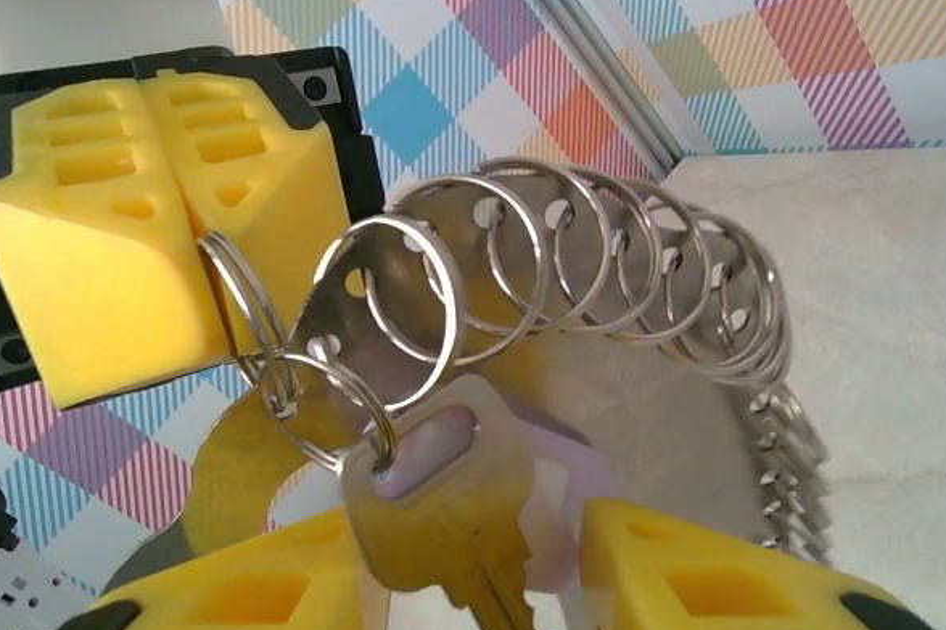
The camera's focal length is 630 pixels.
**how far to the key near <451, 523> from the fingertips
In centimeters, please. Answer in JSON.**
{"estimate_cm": 1.6}

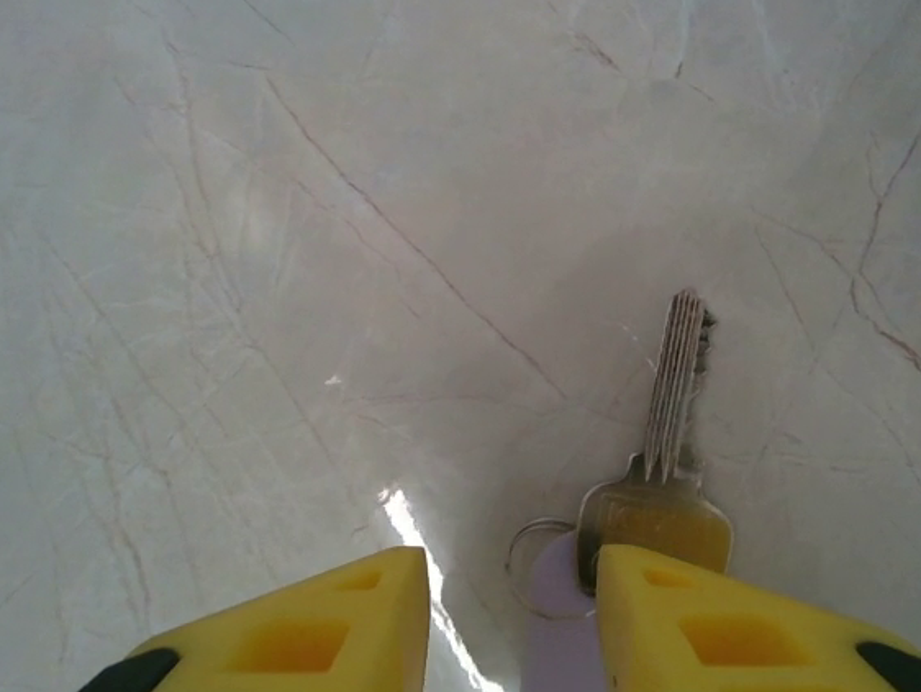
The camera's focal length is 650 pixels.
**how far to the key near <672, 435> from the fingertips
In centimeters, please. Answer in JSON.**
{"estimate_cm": 3.6}

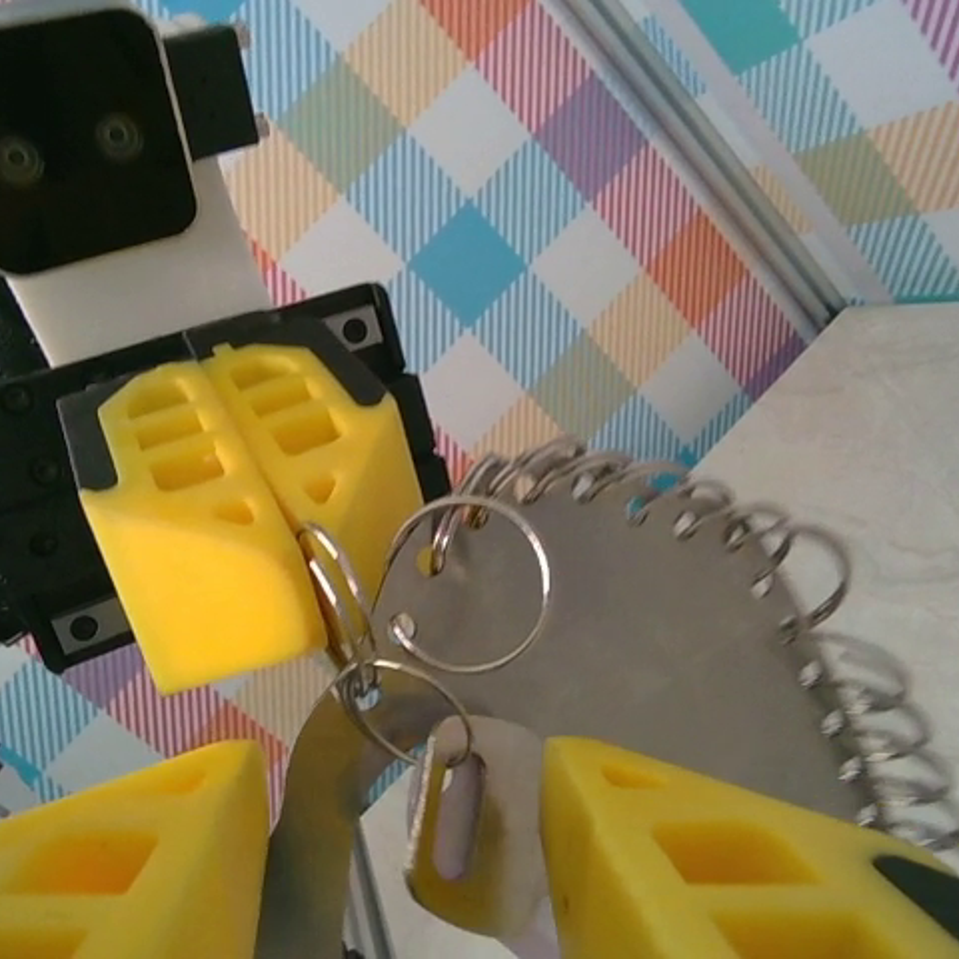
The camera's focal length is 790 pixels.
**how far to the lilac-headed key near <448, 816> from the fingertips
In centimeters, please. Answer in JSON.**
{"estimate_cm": 0.8}

